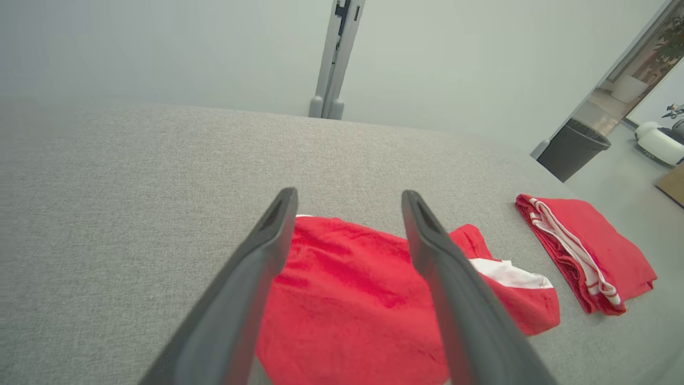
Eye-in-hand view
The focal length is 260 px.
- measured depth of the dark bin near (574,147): 1.10 meters
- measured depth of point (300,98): 0.80 meters
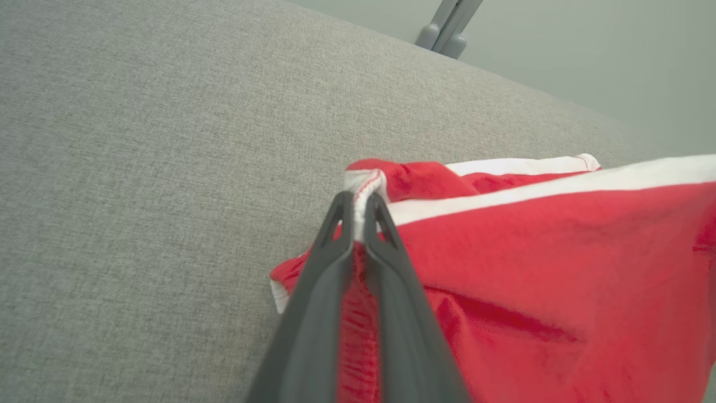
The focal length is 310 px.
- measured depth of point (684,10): 0.58 meters
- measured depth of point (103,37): 0.19 meters
